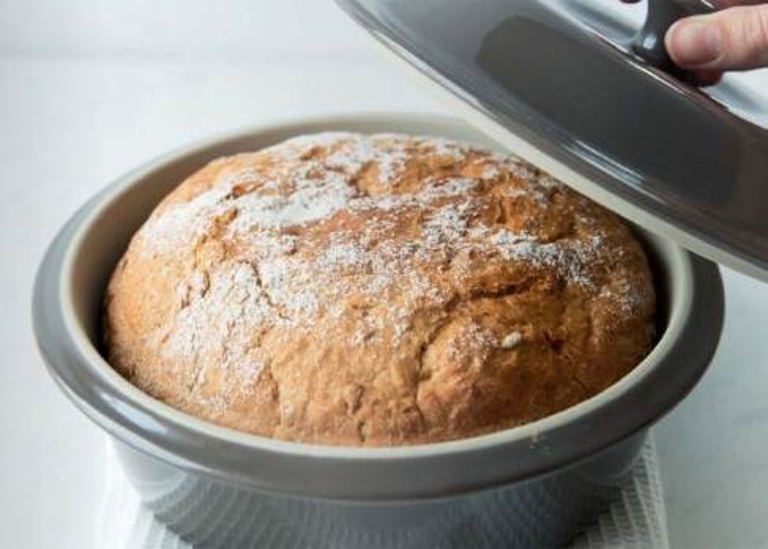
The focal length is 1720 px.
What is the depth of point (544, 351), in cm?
64.9
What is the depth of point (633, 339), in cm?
67.1
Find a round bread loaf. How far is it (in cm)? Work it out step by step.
Pixel: (379, 294)
Edge pixels: (109, 294), (653, 289)
Apparent size = √((653 − 109)² + (294 − 289)²) = 544 px
True size ≈ 21.2 cm
Distance = focal length × true size / apparent size = 1720 × 21.2 / 544 = 67.0 cm
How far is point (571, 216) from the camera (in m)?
0.717
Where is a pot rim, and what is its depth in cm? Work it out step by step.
Pixel: (365, 464)
Edge pixels: (43, 355), (682, 398)
Apparent size = √((682 − 43)² + (398 − 355)²) = 640 px
True size ≈ 23.1 cm
Distance = focal length × true size / apparent size = 1720 × 23.1 / 640 = 62.1 cm
